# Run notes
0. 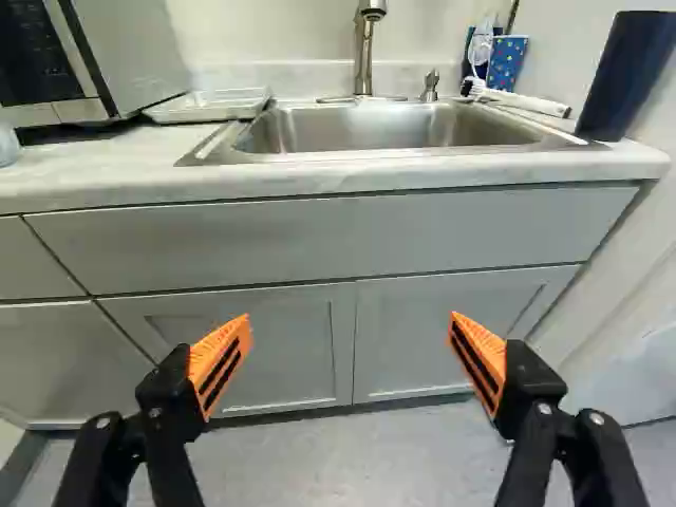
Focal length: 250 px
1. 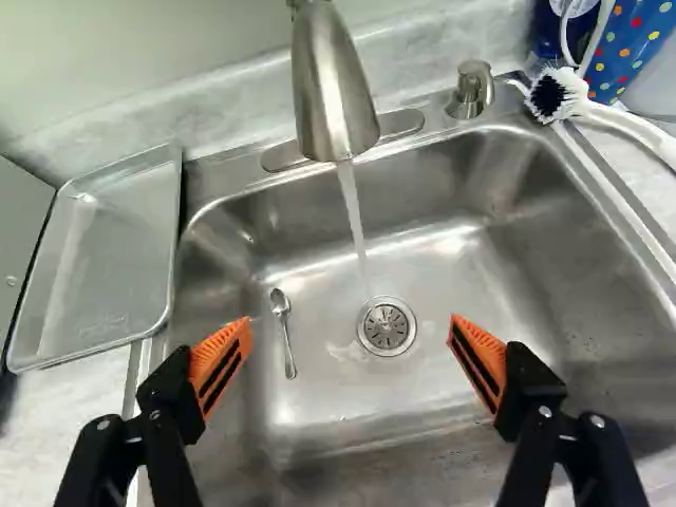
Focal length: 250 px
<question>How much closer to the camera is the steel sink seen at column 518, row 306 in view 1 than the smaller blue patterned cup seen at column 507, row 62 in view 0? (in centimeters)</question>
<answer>19.2 centimeters</answer>
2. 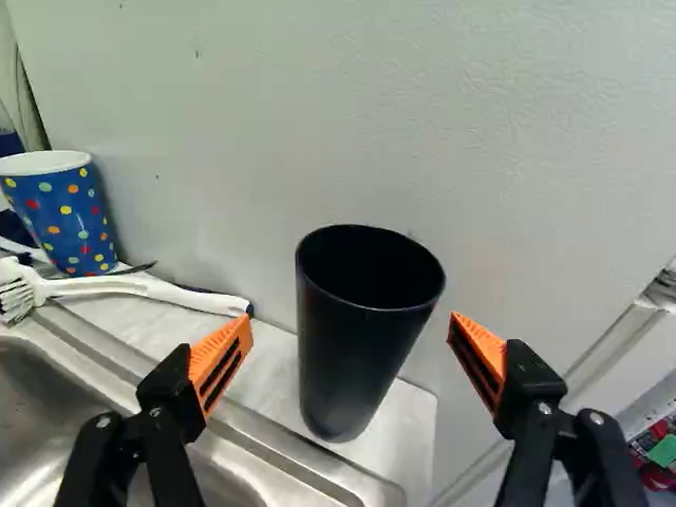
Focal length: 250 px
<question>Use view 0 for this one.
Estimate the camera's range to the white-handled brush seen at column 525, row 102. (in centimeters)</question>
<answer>~59.4 centimeters</answer>
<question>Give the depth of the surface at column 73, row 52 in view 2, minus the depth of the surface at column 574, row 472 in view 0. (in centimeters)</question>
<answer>13.5 centimeters</answer>
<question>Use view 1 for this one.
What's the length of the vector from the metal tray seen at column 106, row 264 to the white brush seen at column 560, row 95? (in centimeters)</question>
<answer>~64.9 centimeters</answer>
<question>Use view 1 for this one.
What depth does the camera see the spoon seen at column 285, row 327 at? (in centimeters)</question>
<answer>~49.9 centimeters</answer>
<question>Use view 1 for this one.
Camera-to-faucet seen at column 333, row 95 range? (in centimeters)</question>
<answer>~14.0 centimeters</answer>
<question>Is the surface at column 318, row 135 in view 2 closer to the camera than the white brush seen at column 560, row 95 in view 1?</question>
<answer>yes</answer>
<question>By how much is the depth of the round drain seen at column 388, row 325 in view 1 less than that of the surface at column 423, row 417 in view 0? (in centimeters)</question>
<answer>37.2 centimeters</answer>
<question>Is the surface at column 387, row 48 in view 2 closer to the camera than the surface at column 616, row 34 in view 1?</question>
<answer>yes</answer>
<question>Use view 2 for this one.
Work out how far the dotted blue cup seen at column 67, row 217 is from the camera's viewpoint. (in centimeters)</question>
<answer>~27.3 centimeters</answer>
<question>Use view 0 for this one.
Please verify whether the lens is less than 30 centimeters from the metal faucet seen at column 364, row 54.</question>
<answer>no</answer>
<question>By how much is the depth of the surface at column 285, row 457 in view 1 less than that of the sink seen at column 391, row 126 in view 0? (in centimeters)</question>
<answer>30.2 centimeters</answer>
